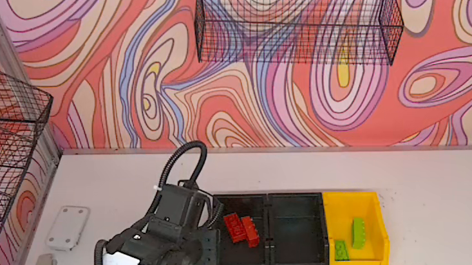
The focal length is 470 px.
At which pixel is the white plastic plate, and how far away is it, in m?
(70, 223), 1.073 m
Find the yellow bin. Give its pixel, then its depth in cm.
(340, 215), 111.2 cm
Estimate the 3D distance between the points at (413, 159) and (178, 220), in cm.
80.8
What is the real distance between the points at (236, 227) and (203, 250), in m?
0.29
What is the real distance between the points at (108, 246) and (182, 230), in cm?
10.5
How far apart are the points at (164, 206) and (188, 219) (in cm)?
3.8
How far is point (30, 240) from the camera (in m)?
1.09
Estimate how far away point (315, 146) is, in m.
1.29
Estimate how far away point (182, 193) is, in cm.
65.3
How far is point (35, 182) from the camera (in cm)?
119.3
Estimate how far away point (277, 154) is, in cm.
128.4
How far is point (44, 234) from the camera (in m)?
1.06
